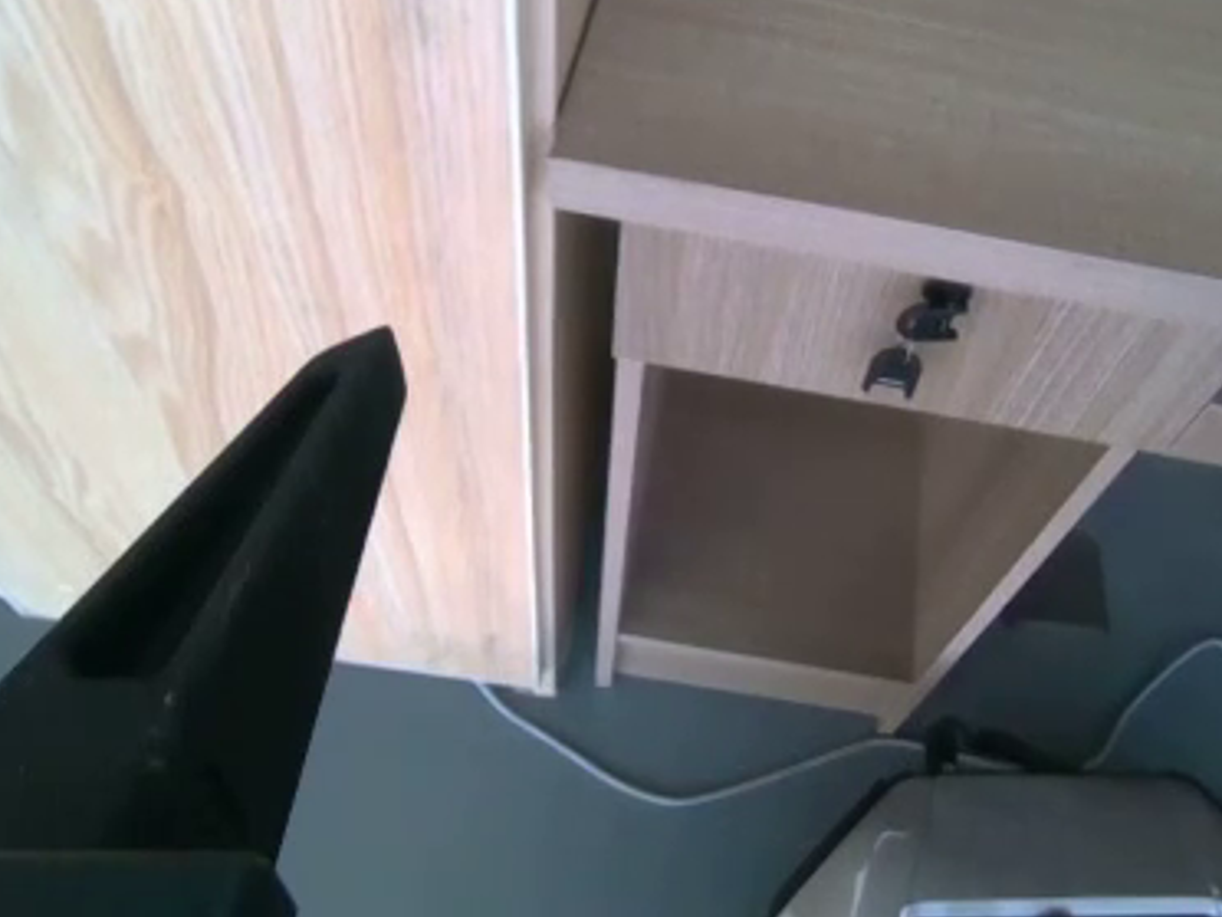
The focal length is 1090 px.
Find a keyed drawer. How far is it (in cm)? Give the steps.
Location: (740, 313)
Edges: (620, 290), (1213, 393)
Size in the image = √((1213 − 620)² + (393 − 290)²) = 602 px
Real size ≈ 28.5 cm
Distance from the camera = focal length × real size / size in the image = 1090 × 28.5 / 602 = 51.6 cm
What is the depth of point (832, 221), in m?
0.430
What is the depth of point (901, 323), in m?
0.466
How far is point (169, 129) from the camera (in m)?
0.447
